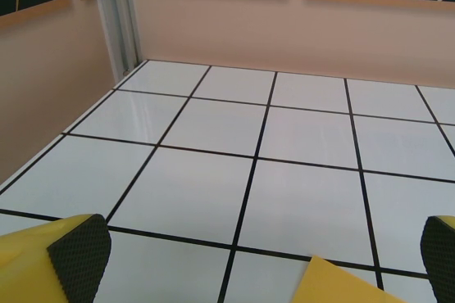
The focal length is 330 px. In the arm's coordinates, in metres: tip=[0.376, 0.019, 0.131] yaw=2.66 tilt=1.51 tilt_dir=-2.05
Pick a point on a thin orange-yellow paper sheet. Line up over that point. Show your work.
Thin orange-yellow paper sheet: at (326, 286)
Spot straight below the gripper: below the image
Error right in the image ≈ 0.045 m
Error up in the image ≈ 0.060 m
Image right, in the arm's axes = (cos(yaw), sin(yaw)) = (cos(2.66), sin(2.66)) = (-0.886, 0.463)
Image up, in the arm's axes = (-sin(yaw), cos(yaw)) = (-0.463, -0.886)
Move = error right × image right + error up × image up = 0.045 × (-0.886, 0.463) + 0.060 × (-0.463, -0.886) = (-0.068, -0.032) m
New position = tip + move = (0.376, 0.019) + (-0.068, -0.032) = (0.308, -0.013) m
Length of the move = √((-0.068)² + (-0.032)²) = 0.075 m
Already lined up (within 0.02 m)? 0.075 ≥ 0.02, so no
